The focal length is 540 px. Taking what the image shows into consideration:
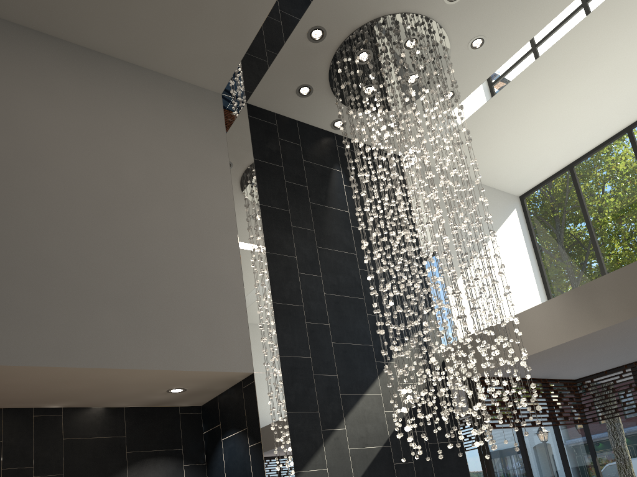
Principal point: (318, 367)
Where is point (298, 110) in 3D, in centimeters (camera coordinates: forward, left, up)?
(618, 23, 296)

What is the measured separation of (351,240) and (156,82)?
2.57m

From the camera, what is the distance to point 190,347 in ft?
15.3

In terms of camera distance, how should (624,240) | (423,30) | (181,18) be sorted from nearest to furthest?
(181,18) → (423,30) → (624,240)

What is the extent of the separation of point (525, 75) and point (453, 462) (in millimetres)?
4512

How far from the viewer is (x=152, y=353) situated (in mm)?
4468

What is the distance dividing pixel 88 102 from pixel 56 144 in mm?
603

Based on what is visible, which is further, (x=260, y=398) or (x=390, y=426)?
(x=390, y=426)

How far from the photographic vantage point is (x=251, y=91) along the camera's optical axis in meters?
5.80

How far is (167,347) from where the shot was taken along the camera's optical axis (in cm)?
456

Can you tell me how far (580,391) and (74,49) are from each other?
7.46m

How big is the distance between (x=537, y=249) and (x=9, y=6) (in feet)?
23.9

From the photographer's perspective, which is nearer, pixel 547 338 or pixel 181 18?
pixel 181 18

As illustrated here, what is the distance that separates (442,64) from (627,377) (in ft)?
15.4

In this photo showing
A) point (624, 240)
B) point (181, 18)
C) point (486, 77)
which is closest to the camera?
point (181, 18)

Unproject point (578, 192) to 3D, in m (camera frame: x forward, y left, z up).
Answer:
(7.90, -3.83, 2.57)

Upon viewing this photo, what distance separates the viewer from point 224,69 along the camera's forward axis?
5476 mm

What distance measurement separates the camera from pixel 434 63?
578cm

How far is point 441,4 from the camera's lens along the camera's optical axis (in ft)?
16.7

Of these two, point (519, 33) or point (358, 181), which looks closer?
point (519, 33)

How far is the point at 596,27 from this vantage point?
5.63m

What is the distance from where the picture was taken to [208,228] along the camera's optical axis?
516cm

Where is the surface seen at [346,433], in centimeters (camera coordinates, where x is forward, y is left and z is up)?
(534, -28, -66)
